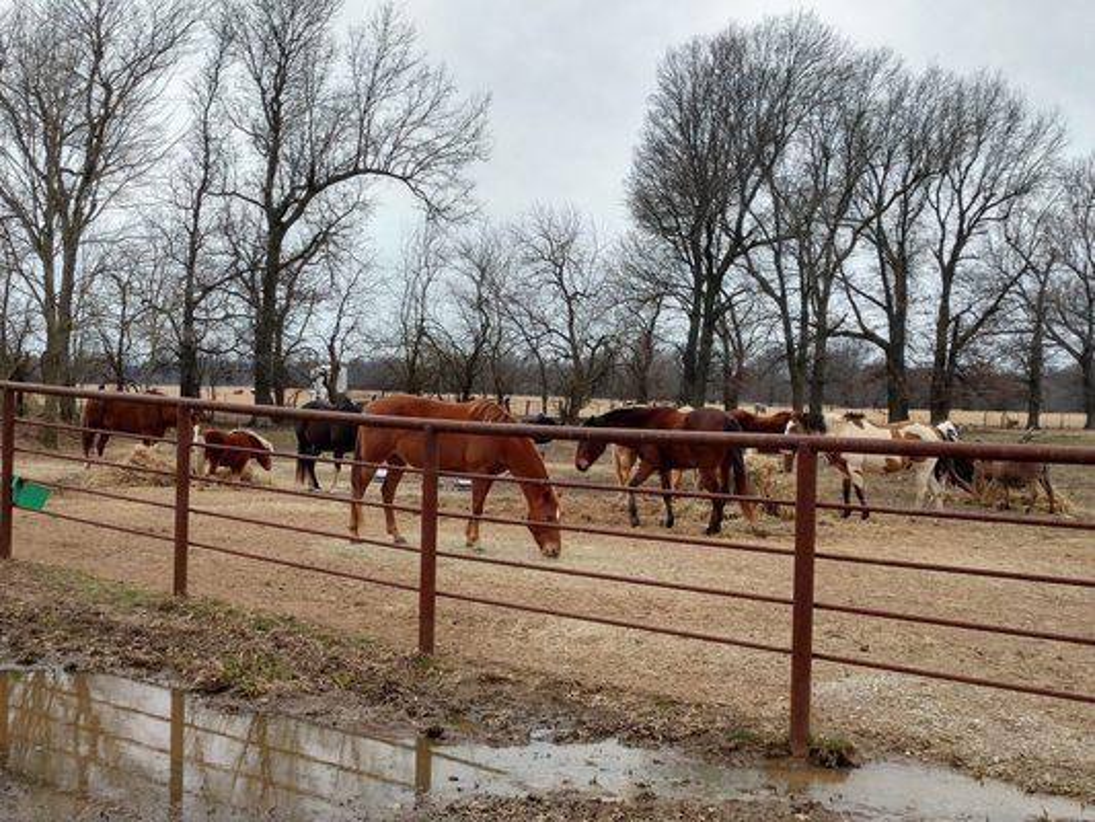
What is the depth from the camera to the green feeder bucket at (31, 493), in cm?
785.0
